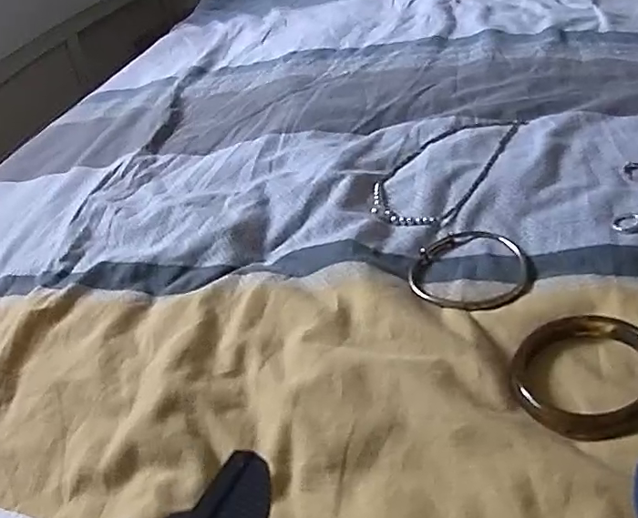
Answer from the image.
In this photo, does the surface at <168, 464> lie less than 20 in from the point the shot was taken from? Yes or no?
Yes.
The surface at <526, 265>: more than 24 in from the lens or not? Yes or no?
No.
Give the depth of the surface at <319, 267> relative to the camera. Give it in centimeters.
35.0 cm.
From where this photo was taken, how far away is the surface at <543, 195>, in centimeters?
35.6 cm.
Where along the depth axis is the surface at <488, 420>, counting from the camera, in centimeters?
22.9 cm.
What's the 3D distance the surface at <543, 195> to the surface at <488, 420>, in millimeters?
189 mm.
